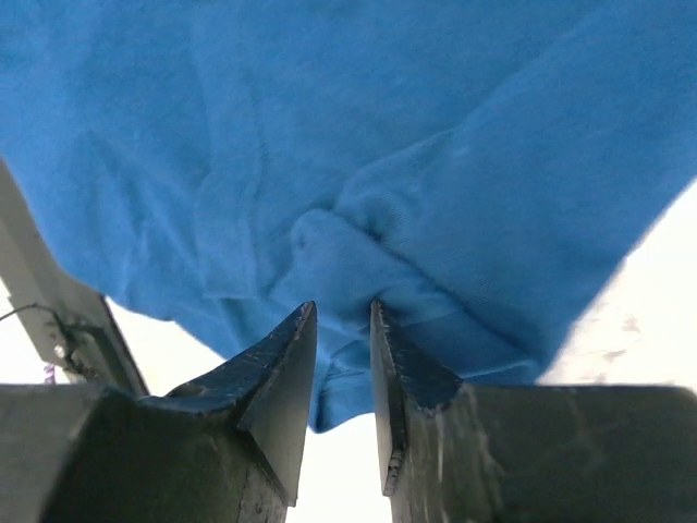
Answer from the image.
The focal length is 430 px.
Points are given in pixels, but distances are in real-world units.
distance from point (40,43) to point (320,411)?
around 21.3 centimeters
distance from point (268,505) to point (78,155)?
around 20.2 centimeters
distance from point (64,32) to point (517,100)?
around 18.6 centimeters
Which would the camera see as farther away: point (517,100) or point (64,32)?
point (64,32)
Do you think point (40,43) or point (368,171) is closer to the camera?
point (368,171)
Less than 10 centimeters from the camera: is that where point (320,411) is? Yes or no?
no
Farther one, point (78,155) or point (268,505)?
point (78,155)
